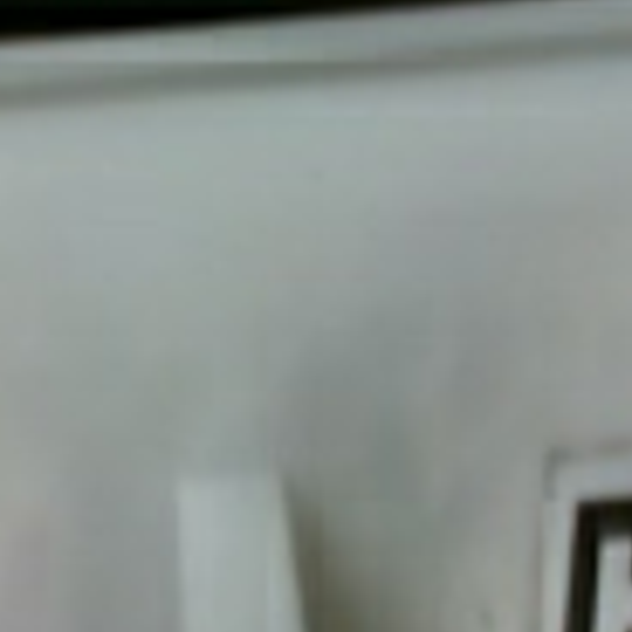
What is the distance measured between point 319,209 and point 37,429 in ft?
0.066

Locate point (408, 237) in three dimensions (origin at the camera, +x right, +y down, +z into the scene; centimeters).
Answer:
(0.6, -0.3, 7.1)

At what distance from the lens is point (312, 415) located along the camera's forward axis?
0.239ft

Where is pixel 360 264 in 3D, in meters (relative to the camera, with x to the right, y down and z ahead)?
(0.003, -0.002, 0.070)

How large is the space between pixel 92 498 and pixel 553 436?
0.031 metres

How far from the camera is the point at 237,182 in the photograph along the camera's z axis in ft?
0.222

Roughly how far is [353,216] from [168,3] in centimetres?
6.4

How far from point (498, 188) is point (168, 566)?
0.026 m

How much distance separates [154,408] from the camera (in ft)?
0.231

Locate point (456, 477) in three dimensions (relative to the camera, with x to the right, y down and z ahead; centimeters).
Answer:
(0.9, 0.6, 7.6)

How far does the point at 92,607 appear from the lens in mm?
73

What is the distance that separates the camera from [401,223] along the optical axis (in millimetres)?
70

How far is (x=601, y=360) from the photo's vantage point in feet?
0.248

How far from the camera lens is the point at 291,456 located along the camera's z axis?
0.073 m

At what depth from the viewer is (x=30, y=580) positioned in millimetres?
72

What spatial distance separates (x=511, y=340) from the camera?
74 mm
